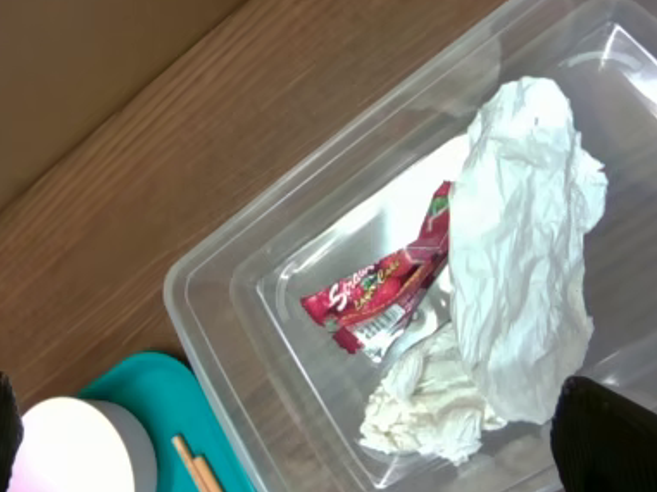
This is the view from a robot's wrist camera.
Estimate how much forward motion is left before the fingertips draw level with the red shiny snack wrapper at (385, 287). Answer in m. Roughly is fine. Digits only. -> 0.21
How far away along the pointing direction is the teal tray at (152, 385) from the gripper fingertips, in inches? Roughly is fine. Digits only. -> 10
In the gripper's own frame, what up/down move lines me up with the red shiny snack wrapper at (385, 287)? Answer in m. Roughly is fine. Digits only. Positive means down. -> 0.11
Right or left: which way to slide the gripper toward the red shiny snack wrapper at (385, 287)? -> right
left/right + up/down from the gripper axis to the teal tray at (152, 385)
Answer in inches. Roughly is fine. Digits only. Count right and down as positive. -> (-4, 9)
